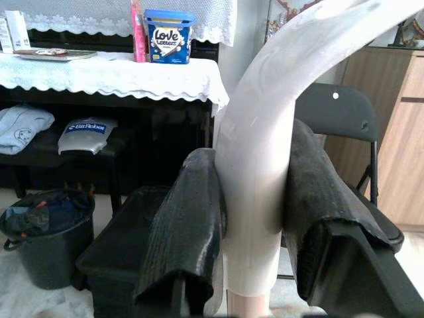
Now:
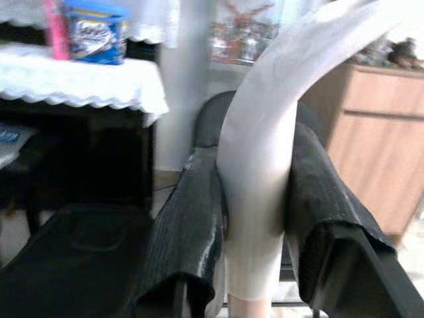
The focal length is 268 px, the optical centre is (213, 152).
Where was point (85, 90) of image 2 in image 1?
[160, 86]
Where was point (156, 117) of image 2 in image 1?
[220, 108]
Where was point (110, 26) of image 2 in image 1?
[180, 31]
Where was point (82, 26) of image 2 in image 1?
[157, 33]
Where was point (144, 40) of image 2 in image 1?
[206, 41]
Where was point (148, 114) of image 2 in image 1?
[214, 105]
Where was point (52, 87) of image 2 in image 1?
[135, 84]
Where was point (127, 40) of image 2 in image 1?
[192, 42]
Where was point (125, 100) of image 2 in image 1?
[194, 94]
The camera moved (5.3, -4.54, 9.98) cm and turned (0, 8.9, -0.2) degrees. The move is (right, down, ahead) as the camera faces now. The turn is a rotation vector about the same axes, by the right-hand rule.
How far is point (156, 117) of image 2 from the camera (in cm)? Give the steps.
Match in image 1: (220, 108)
Lens distortion: small
With the camera's turn undone = (220, 108) rotated by (0, -8.9, 0.2) degrees = (178, 108)
Parallax in x = 178 - 156 = 22 px
Pixels from centre = 178 - 213 = -35 px
Depth = (focal length * move right - pixels from centre * move ahead) / parallax = (268 * 5.3 - (-35) * 9.98) / 22 = (1420.4 - (-349.3)) / 22 = 1769.7 / 22 = 80.4 cm
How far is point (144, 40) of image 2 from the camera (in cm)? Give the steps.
Match in image 1: (206, 41)
Lens distortion: small
With the camera's turn undone = (206, 41) rotated by (0, -8.9, 0.2) degrees = (164, 39)
Parallax in x = 164 - 144 = 20 px
Pixels from centre = 164 - 213 = -49 px
Depth = (focal length * move right - pixels from centre * move ahead) / parallax = (268 * 5.3 - (-49) * 9.98) / 20 = (1420.4 - (-489.02)) / 20 = 1909.42 / 20 = 95.5 cm
